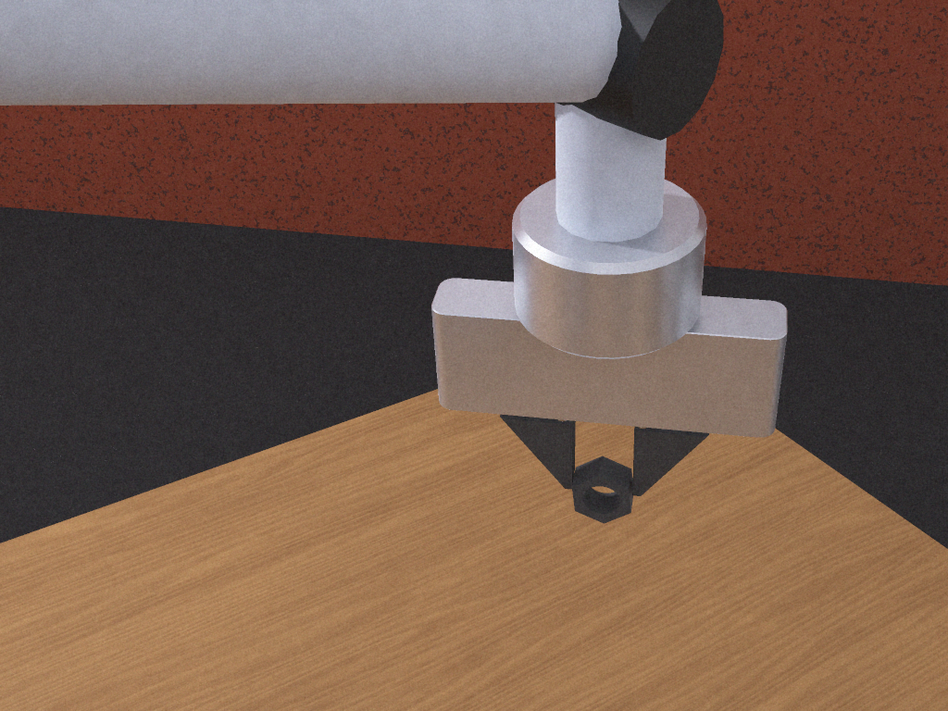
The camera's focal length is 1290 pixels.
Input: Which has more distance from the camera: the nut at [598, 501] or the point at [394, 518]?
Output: the point at [394, 518]
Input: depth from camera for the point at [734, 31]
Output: 2400 mm
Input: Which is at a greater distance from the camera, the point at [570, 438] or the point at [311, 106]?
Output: the point at [311, 106]
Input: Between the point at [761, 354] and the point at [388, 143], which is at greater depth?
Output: the point at [388, 143]
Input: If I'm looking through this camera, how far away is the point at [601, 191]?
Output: 467 mm
